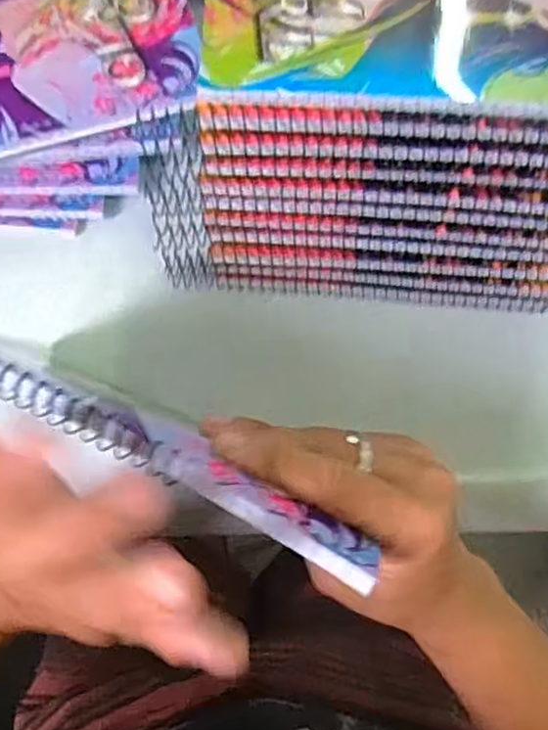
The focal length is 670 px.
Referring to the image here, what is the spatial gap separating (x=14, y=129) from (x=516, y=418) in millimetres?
314

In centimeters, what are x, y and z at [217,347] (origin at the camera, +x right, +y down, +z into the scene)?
(-3.3, -0.8, 38.8)

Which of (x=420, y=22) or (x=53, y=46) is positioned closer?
(x=420, y=22)

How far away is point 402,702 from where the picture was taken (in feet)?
1.324

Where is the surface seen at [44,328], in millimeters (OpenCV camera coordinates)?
(-132, -19, 379)

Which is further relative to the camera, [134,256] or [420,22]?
[134,256]

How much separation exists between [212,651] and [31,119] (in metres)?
0.303

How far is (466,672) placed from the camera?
27.8 centimetres

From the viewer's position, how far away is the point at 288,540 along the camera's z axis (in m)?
0.209

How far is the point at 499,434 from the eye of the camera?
36.4 centimetres

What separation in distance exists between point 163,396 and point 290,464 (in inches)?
6.65

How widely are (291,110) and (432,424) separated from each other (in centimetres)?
17.6

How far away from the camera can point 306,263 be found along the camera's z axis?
36.6 cm

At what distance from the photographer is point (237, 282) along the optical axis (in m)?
0.383

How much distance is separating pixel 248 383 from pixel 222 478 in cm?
17.3

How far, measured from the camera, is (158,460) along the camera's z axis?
8.27 inches

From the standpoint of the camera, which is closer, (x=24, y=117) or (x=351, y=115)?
(x=351, y=115)

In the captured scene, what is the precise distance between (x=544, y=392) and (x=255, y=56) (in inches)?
8.93

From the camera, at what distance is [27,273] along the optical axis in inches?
15.23

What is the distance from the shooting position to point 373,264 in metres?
0.364

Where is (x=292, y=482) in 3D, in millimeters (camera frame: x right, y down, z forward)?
(6, 41, 223)

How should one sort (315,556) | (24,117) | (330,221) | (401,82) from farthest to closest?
(24,117) → (330,221) → (401,82) → (315,556)

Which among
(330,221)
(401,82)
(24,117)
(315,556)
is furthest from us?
(24,117)
